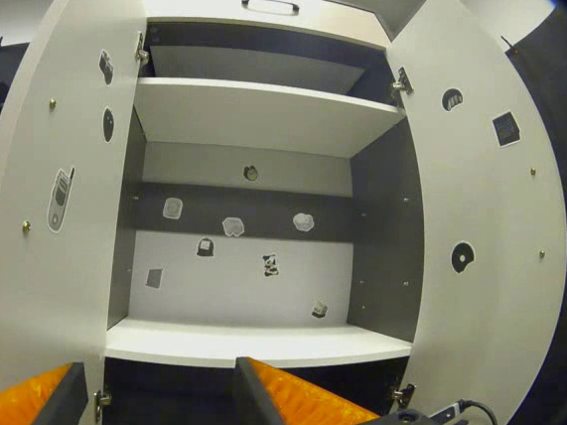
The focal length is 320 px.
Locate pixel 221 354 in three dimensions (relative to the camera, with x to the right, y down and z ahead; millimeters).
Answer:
(-73, 227, 406)

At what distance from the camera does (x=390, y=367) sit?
19.58 inches

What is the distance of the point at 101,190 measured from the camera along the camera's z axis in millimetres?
302

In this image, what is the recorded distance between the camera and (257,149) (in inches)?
30.46

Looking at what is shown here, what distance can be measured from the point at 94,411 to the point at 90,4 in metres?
0.539

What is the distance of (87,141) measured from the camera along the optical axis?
24.8 centimetres

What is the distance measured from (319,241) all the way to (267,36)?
53.2cm

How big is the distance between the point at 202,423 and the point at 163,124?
0.685 metres

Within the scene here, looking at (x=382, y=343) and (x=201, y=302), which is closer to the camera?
(x=382, y=343)

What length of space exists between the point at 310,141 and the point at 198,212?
0.323m

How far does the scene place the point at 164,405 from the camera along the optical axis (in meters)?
0.480

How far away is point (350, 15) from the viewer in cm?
57.6

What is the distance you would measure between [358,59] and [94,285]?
69.7 cm

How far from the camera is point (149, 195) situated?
26.63 inches

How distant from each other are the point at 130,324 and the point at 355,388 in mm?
509

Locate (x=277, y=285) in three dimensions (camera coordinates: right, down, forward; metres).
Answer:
(-0.007, 0.190, 0.728)

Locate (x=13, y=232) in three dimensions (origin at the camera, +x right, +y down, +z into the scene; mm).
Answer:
(-148, 13, 129)

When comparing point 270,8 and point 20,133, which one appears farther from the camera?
point 270,8

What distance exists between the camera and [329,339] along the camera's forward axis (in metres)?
0.553

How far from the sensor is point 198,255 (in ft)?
2.252

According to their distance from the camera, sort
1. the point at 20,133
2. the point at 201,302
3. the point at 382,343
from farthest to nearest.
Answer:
the point at 201,302 → the point at 382,343 → the point at 20,133

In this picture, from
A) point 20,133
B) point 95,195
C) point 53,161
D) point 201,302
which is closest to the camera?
point 20,133

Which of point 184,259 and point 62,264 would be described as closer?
point 62,264
